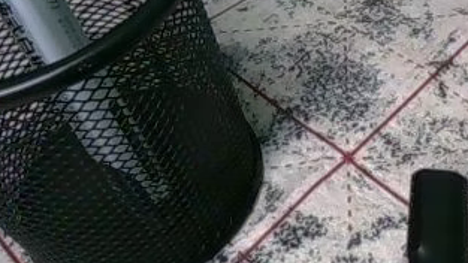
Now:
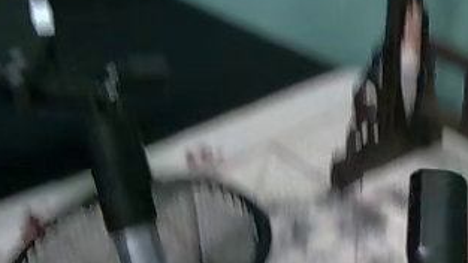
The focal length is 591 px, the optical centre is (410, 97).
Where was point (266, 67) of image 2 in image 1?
out of view
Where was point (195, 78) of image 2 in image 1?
out of view
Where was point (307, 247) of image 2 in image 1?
out of view
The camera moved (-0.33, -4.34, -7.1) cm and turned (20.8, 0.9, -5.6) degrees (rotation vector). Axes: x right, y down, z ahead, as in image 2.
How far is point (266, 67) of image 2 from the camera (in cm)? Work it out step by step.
Same point in image 1: out of view, so can't triangulate
Depth by eye ≈ 57.9 cm
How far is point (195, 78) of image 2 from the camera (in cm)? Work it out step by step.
Same point in image 1: out of view, so can't triangulate
Depth by eye ≈ 55.2 cm
